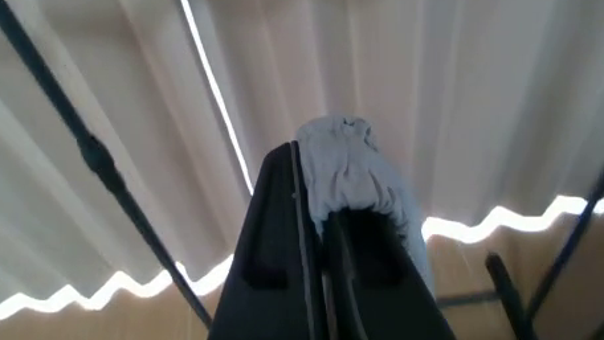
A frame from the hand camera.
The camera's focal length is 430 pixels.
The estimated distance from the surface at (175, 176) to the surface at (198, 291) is 19 inches.
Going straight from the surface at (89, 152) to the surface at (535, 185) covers 43 inches.
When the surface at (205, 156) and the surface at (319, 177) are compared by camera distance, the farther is the surface at (205, 156).
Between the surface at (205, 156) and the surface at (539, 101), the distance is 29 inches.
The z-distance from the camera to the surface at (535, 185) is 46 inches.
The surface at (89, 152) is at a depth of 21 inches.
